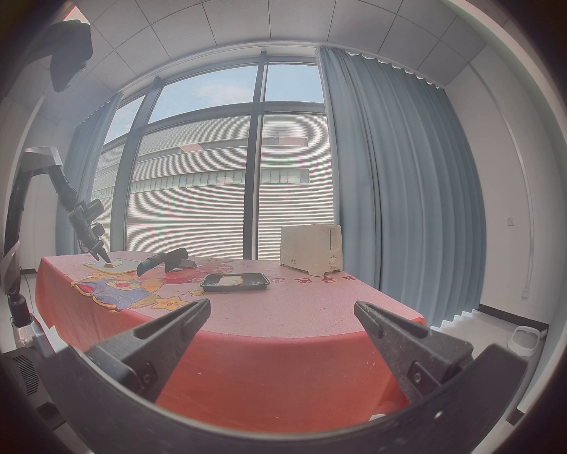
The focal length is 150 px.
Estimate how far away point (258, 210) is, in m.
1.094
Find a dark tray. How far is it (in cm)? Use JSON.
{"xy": [257, 284], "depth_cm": 33.0}
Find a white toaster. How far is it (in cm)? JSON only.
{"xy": [311, 248], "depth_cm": 47.3}
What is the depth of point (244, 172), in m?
1.139
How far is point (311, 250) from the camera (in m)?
0.474
